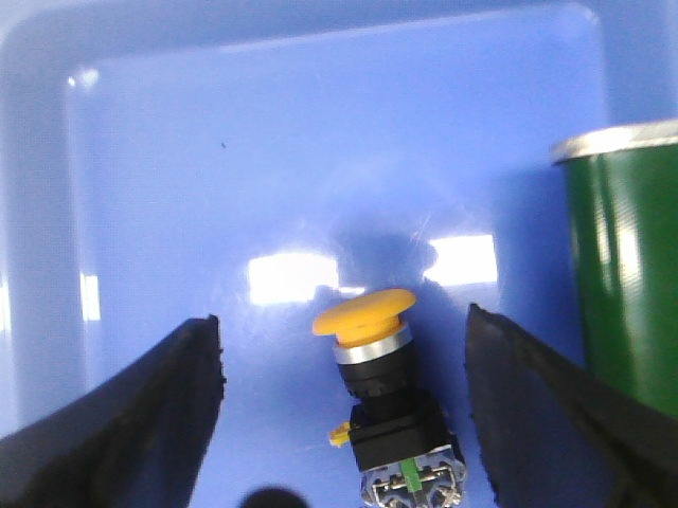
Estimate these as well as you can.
Estimate how far the button at x=384, y=395 lies from the spot at pixel x=590, y=261 in the physical scene. Give it in centimetres. A rough figure will do. -> 8 centimetres
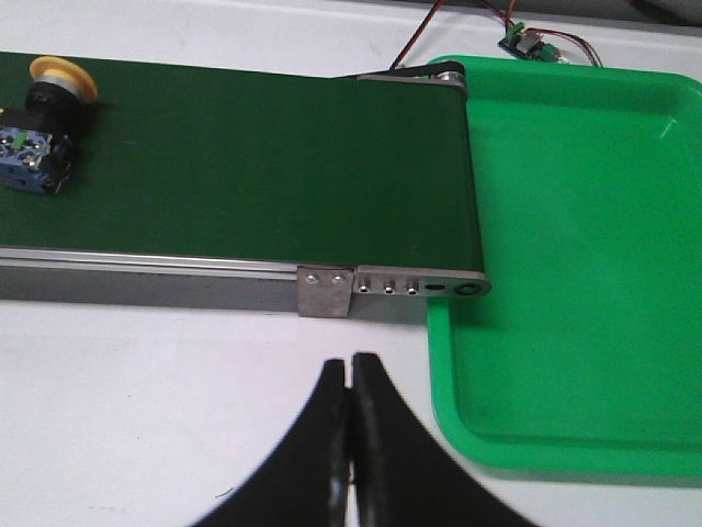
Estimate how far the green tray at x=581, y=243 lies from the small circuit board at x=525, y=42 in the physical scene. Give it in centimetres. A rough figure will do. -> 21 centimetres
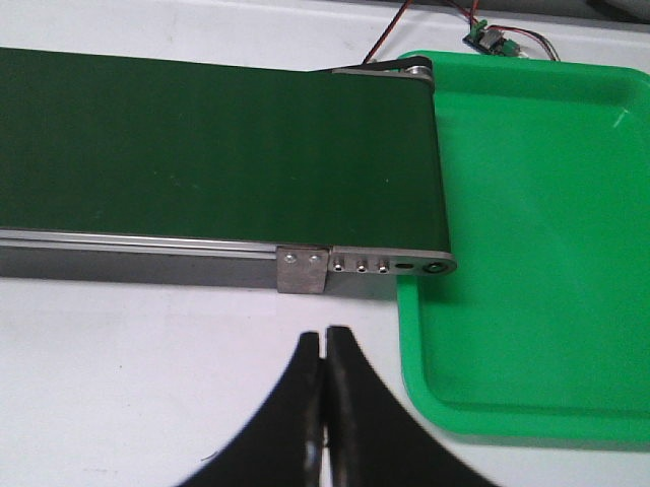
Estimate how far the spot at pixel x=382, y=256 lies from the bright green tray at x=548, y=255 in the physical scene. Give it in centimetres. A rough figure will do. -> 16 centimetres
